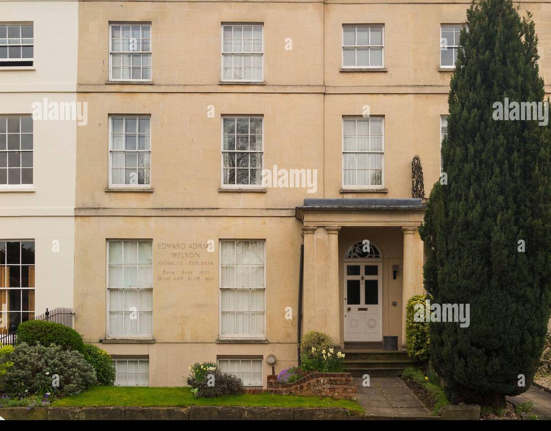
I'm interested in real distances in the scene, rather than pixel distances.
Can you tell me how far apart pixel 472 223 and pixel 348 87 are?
710 cm

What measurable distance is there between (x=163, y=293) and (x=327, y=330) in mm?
4800

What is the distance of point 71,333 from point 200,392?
12.5ft

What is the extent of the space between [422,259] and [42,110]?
11.5 metres

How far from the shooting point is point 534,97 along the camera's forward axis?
1180cm

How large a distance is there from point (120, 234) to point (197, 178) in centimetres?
270

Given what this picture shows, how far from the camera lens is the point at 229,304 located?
681 inches

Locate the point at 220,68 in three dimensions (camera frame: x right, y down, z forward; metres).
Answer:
(-1.59, -4.26, 17.43)

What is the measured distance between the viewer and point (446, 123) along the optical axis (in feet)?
58.0

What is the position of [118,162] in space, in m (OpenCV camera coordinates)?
(-4.53, -1.53, 17.50)

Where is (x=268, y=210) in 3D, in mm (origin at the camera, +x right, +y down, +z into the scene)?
(-206, -149, 17275)

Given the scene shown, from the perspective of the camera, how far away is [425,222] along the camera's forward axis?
12989 mm

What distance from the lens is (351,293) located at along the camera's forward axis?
17862 millimetres

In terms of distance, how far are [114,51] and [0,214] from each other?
18.6ft

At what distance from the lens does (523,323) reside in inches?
453

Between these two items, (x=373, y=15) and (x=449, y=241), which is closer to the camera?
(x=449, y=241)

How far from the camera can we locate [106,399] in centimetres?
1273

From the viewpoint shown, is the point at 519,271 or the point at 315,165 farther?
the point at 315,165

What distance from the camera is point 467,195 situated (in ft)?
39.2

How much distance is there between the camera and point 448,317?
11.8 m
